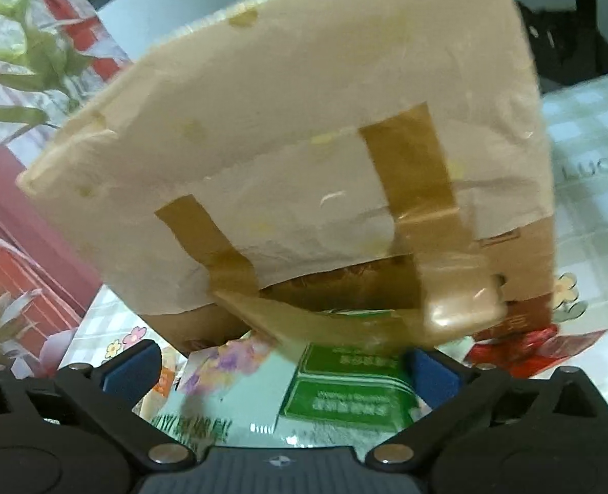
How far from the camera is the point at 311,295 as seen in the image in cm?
20.3

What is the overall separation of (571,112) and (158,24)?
1.10 meters

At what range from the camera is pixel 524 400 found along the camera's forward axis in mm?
75

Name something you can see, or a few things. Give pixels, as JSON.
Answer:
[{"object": "green-labelled snack bag", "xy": [309, 398]}]

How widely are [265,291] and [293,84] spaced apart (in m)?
0.12

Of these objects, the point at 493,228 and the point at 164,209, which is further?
the point at 164,209

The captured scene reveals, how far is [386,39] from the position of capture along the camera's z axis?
0.11 m

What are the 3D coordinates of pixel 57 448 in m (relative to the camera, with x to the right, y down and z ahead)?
(-0.041, 0.034, 0.047)

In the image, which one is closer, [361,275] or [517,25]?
[517,25]

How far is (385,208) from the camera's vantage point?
0.16m

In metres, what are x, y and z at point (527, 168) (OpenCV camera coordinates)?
(0.092, -0.032, 0.135)

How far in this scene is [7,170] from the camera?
485 millimetres

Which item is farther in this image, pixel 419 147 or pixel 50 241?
pixel 50 241

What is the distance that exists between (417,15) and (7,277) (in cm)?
63.2

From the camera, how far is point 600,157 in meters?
0.27

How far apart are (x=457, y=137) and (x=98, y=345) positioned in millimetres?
504

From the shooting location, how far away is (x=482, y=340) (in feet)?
0.70

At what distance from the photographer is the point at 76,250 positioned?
224 millimetres
